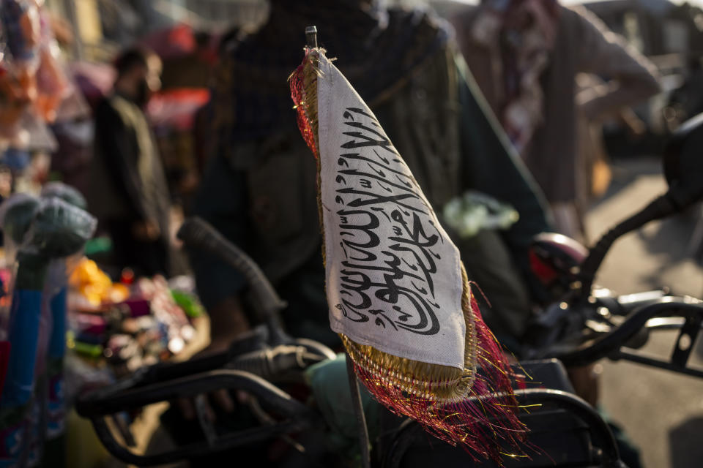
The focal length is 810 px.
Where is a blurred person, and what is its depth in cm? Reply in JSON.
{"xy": [131, 168], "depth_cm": 392.6}
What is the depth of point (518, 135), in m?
2.77
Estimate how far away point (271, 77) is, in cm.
172.6
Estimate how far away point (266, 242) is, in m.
1.78
